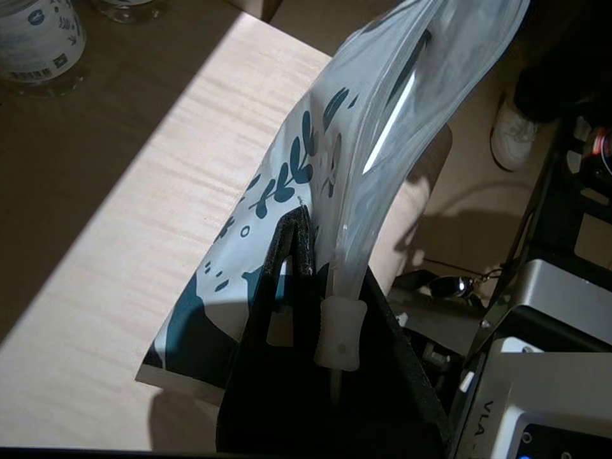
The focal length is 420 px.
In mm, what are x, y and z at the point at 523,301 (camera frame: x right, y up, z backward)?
(209, -70, -414)

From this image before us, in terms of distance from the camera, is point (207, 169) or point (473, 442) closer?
point (207, 169)

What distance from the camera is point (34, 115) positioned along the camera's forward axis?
0.933 feet

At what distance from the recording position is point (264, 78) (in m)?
0.327

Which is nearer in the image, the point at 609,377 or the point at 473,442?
the point at 609,377

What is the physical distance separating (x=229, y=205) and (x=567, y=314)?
34.1 cm

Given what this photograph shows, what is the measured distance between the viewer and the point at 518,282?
42.8 centimetres

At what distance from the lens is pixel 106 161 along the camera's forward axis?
0.932 feet

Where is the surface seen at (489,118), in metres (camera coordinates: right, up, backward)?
(0.578, 0.348, -1.353)

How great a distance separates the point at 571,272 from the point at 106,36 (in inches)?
18.86

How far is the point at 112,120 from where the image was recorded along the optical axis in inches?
11.58

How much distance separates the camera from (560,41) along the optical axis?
123.4 centimetres

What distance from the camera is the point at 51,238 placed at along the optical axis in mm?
262

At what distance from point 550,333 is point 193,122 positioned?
0.380 metres

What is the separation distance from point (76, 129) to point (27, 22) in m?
0.077

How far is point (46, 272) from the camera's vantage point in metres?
0.255

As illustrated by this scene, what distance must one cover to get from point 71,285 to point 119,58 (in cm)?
17.7

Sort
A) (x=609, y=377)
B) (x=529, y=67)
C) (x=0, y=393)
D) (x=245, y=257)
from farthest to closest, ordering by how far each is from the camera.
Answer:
(x=529, y=67) → (x=609, y=377) → (x=0, y=393) → (x=245, y=257)

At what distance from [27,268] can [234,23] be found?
24.3 centimetres

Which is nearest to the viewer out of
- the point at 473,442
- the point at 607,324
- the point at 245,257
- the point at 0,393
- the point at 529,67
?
the point at 245,257

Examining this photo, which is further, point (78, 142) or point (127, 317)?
point (78, 142)

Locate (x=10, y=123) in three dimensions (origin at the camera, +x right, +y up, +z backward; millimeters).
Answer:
(-209, 75, -279)

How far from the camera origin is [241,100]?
1.043 ft
